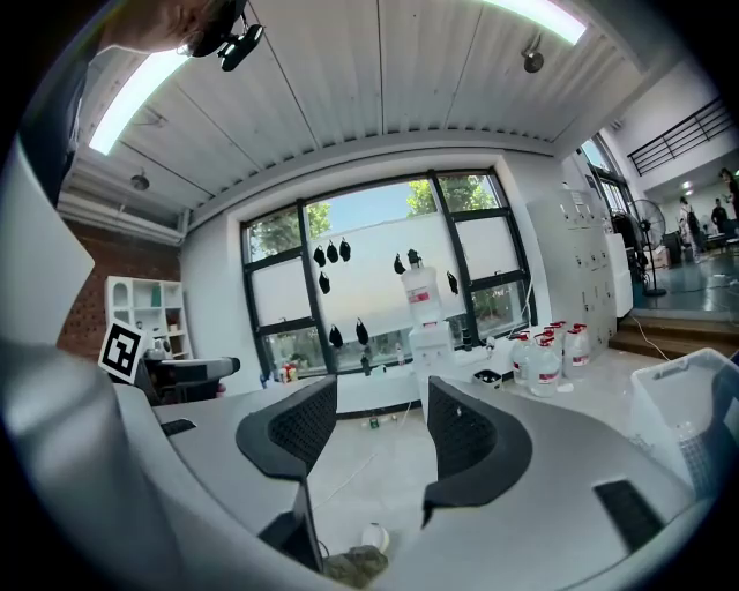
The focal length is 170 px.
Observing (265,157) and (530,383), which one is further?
(265,157)

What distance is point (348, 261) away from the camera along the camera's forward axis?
6.456 feet

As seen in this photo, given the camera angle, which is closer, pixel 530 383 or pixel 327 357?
pixel 530 383

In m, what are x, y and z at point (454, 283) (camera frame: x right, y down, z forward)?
(0.866, -0.132, 1.876)

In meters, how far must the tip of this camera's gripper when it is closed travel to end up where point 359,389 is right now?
1.727

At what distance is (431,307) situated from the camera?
4.140ft

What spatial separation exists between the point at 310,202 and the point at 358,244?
869 millimetres

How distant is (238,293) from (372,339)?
1730 millimetres

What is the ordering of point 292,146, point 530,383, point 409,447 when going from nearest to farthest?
point 409,447
point 530,383
point 292,146

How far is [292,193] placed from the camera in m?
1.793

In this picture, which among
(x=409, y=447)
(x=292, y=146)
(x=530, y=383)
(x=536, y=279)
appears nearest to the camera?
(x=409, y=447)

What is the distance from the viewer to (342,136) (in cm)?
146.3

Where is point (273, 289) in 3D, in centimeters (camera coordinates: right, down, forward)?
(-128.9, -7.3, 197.2)

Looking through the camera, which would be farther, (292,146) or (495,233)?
(495,233)

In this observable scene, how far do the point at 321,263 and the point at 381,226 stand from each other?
82.1cm

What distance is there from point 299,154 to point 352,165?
2.064 ft

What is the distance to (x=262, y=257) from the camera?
2.016m

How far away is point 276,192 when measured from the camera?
168.5 cm

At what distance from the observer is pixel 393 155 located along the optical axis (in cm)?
163.4

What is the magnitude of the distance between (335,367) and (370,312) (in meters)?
0.775

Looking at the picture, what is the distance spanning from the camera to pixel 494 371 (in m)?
1.532

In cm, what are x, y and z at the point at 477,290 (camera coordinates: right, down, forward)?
(113.5, -5.4, 183.2)

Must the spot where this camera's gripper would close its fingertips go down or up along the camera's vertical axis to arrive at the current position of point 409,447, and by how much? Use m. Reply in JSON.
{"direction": "down", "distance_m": 1.089}

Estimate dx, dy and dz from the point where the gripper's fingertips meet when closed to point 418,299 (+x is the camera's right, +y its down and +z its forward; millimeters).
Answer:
(312, -19, 1171)

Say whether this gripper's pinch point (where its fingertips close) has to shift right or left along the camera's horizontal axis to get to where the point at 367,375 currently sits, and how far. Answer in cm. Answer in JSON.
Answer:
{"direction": "left", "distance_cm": 9.6}

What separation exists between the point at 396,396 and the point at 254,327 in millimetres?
1878

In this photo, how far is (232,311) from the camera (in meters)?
1.660
